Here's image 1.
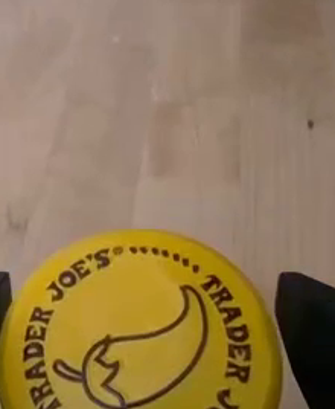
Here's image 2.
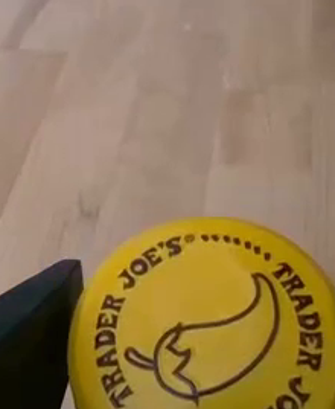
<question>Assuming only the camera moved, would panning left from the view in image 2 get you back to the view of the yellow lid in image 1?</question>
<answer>No</answer>
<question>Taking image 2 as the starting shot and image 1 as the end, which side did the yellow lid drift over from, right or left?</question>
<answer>Right</answer>
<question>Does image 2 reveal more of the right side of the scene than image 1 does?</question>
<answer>No</answer>
